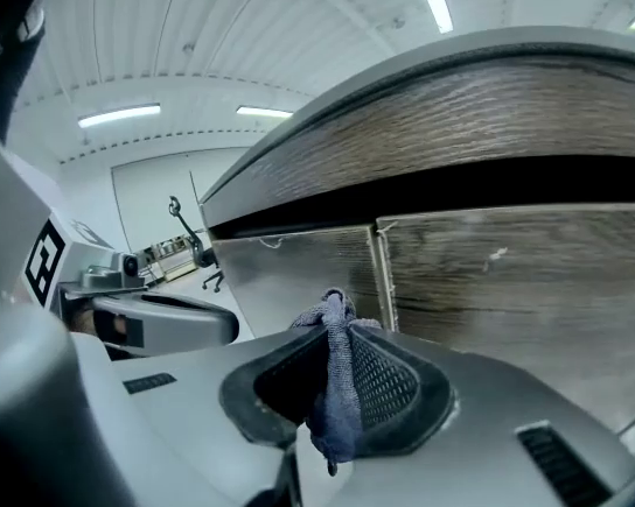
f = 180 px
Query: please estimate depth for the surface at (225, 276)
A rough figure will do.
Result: From the viewpoint of this photo, the surface at (225, 276) is 38 cm away.
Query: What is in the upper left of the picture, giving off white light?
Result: Ceiling lights
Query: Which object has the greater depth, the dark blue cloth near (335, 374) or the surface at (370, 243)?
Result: Between the dark blue cloth near (335, 374) and the surface at (370, 243), the one lying at greater depth is the surface at (370, 243).
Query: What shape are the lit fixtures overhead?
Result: They are long, narrow strips.
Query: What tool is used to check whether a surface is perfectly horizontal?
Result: A spirit level
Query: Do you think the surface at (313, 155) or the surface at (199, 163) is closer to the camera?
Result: When the surface at (313, 155) and the surface at (199, 163) are compared by distance to the camera, the closer is the surface at (313, 155).
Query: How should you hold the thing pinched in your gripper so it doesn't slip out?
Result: Keep a firm, steady grip
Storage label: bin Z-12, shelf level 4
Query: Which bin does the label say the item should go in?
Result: It should go in bin Z-12.
